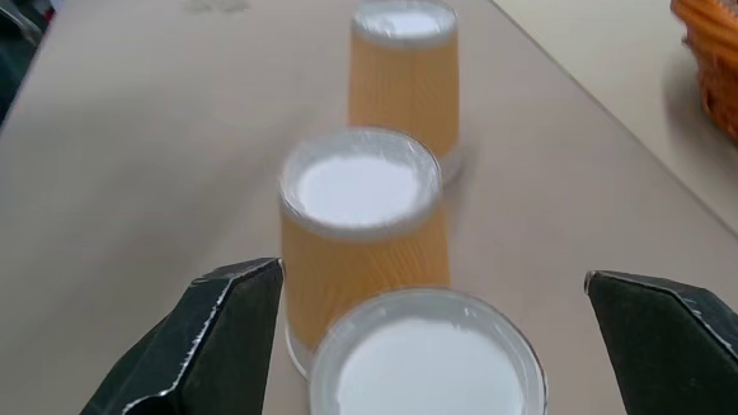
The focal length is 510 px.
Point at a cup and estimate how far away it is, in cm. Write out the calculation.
Location: (404, 80)
Edges: (349, 88), (457, 88)
Size in the image = 457 - 349 = 108 px
Real size: about 5.5 cm
Depth = focal length * real size / size in the image = 510 * 5.5 / 108 = 26.0 cm
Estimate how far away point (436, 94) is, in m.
0.250
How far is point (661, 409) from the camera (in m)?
0.080
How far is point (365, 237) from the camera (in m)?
0.148
